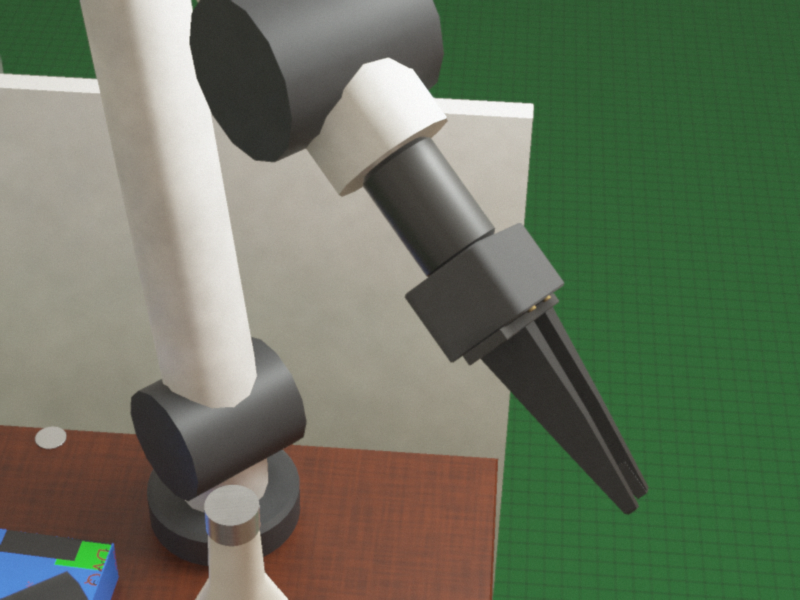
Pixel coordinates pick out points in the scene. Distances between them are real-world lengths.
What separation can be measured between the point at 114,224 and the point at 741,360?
1429mm

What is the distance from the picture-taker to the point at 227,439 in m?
1.19

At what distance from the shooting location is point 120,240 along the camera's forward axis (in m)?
1.45

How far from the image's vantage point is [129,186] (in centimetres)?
110.0

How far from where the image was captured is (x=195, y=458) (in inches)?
46.21

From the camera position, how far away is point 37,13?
339.0 centimetres

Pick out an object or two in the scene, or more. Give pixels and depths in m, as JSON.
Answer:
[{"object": "coin", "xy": [50, 438], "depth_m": 1.357}]

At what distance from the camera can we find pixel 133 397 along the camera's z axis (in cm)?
121.6

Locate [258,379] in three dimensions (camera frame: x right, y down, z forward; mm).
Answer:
(-104, 58, 1207)

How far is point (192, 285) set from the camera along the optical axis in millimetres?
1132

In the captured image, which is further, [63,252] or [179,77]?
[63,252]

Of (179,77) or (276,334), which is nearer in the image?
(179,77)

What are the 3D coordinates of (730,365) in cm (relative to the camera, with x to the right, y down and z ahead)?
(52.3, 10.4, 260.8)

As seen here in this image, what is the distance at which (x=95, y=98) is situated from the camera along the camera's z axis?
135.5 centimetres

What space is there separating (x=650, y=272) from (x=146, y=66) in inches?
72.28

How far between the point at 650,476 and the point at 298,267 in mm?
1108

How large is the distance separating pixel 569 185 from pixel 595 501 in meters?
0.77
